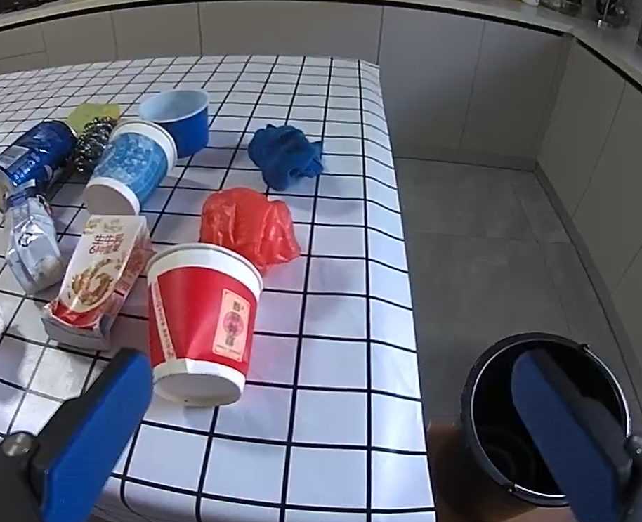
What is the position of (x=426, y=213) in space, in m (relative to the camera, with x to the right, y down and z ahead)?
(0.428, -0.189, 1.709)

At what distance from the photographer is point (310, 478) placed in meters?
0.212

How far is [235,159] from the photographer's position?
1.393ft

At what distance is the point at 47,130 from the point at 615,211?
63.41 inches

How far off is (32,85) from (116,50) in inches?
49.45

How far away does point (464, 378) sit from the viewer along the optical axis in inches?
46.81

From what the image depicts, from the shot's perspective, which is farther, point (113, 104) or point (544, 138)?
point (544, 138)

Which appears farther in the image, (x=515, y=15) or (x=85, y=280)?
(x=515, y=15)

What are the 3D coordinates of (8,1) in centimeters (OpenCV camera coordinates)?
(-165.1, -131.0, 148.5)

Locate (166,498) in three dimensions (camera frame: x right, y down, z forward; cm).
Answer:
(-8.3, 12.9, 19.6)

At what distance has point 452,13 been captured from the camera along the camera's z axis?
1.454 metres

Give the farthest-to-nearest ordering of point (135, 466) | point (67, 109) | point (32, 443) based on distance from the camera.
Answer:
point (67, 109), point (135, 466), point (32, 443)

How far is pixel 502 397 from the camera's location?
1.907ft

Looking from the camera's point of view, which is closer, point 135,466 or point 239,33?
point 135,466

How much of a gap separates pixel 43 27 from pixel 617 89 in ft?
8.081

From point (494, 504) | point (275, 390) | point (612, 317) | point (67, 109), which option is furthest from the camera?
point (612, 317)

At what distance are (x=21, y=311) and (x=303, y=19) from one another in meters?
1.602

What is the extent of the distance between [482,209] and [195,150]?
156.4 cm

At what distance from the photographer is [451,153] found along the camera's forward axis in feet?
6.347

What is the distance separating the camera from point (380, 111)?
0.530 m

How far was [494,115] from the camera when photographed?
1.767 metres

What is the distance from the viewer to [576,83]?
145.8cm

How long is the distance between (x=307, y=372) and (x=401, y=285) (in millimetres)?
109
